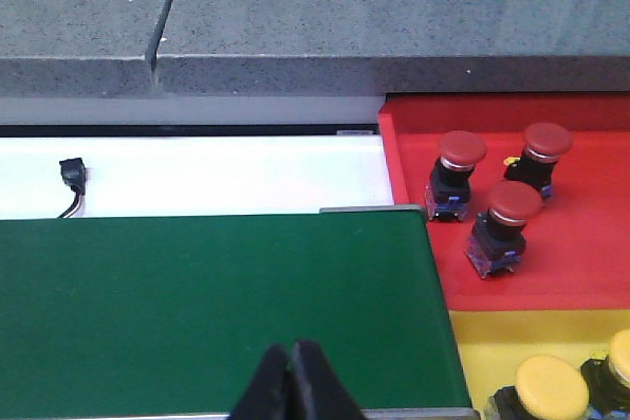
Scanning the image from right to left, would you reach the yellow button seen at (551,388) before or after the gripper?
before

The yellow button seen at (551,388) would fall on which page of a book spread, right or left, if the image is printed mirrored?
left

